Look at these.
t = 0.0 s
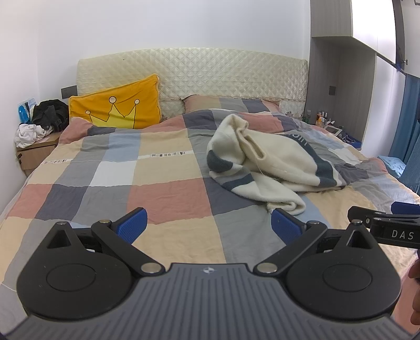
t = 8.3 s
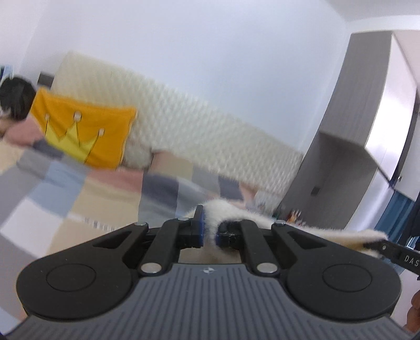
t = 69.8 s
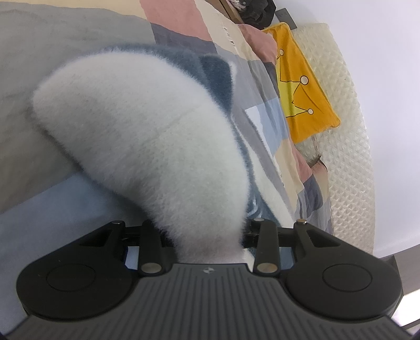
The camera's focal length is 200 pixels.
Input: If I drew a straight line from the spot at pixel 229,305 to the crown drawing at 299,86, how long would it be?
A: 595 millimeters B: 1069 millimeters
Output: B
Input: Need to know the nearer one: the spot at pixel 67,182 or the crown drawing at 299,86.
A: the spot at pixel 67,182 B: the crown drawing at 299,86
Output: A
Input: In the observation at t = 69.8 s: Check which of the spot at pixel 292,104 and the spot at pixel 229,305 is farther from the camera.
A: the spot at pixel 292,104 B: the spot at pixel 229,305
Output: A
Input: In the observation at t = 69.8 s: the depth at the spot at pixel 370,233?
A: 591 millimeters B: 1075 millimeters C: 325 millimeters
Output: B
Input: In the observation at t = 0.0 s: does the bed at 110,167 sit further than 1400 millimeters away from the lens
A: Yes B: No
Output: B
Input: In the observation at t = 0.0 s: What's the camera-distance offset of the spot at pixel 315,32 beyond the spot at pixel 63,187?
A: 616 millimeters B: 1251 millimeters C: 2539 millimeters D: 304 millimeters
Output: A
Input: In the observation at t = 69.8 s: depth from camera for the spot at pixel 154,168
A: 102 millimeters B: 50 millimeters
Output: A
